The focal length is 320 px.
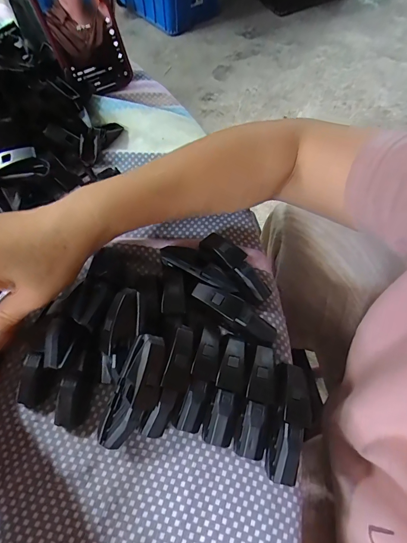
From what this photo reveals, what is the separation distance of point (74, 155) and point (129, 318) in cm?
20.3

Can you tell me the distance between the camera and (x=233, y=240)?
29.4 centimetres

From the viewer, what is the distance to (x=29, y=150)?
0.956 feet

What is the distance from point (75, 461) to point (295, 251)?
29.0 cm

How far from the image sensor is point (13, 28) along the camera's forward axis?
386mm

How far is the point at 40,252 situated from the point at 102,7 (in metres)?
0.31

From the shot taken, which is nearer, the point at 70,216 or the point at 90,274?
the point at 70,216

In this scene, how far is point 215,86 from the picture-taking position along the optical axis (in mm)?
1727

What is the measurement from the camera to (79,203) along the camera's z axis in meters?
0.22

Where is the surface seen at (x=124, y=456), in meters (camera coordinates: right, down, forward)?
(-0.052, 0.121, 0.221)

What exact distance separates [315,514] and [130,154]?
386 millimetres

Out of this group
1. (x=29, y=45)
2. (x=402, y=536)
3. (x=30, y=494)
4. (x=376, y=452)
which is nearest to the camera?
(x=402, y=536)

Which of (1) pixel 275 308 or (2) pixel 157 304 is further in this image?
(1) pixel 275 308

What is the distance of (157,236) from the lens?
0.30m

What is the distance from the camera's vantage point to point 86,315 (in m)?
0.22

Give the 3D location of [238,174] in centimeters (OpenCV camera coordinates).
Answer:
(3.1, -8.6, 28.1)

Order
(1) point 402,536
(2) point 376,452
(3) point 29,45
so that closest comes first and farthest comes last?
1. (1) point 402,536
2. (2) point 376,452
3. (3) point 29,45

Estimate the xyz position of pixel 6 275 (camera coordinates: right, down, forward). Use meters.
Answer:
(-0.122, 0.002, 0.202)

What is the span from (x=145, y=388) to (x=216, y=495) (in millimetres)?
82

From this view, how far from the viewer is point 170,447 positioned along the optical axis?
22.4 cm

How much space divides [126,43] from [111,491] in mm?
2397

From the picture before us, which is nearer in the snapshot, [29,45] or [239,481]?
[239,481]

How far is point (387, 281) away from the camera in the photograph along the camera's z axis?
357 mm
